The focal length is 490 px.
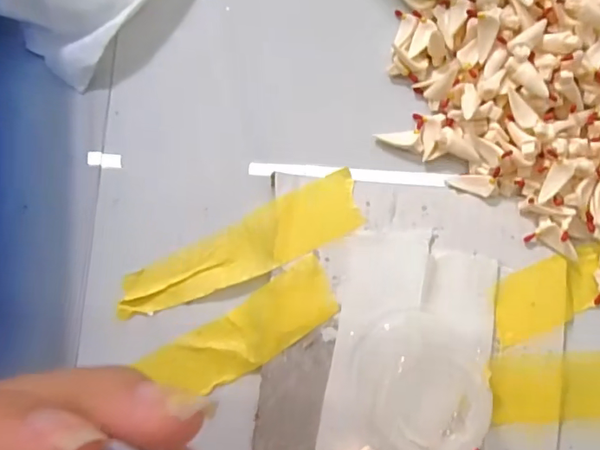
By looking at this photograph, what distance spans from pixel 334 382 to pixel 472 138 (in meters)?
0.087

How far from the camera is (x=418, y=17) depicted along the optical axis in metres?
0.161

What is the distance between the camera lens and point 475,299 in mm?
150

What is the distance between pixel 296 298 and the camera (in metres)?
0.156

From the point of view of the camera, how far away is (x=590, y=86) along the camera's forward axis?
0.150m

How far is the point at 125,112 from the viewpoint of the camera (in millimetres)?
173

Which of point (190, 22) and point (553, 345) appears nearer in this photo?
point (553, 345)

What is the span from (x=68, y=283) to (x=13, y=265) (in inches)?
0.65

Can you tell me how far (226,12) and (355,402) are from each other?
0.136 m

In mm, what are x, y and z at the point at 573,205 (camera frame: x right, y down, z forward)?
(85, -6, 148)

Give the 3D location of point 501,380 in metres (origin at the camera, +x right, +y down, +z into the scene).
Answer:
(0.062, 0.047, 0.149)

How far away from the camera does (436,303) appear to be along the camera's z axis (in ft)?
0.492

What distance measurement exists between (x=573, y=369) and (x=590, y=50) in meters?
0.099

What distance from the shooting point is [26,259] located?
15.8 cm

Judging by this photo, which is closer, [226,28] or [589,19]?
[589,19]

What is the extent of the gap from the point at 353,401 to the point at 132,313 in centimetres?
7.6

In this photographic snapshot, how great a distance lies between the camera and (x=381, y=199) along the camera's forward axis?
0.159m

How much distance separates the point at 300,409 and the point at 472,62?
12.2cm

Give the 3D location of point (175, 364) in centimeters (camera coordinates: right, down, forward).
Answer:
(-3.9, 4.4, 16.0)

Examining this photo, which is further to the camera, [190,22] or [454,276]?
[190,22]

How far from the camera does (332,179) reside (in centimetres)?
16.1
